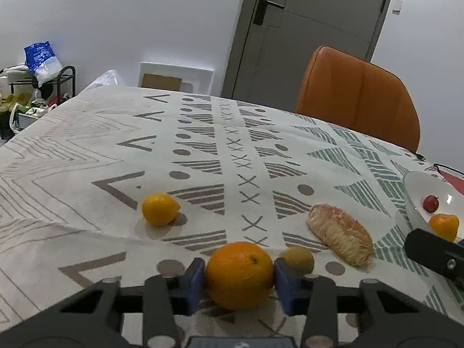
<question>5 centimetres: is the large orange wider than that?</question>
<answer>nope</answer>
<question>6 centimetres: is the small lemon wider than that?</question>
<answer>nope</answer>
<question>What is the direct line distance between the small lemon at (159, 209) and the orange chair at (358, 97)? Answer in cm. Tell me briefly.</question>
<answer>roughly 76.4 centimetres</answer>
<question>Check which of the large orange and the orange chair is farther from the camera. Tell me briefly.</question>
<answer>The orange chair is more distant.</answer>
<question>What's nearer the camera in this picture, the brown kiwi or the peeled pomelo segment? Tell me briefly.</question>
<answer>It's the brown kiwi.</answer>
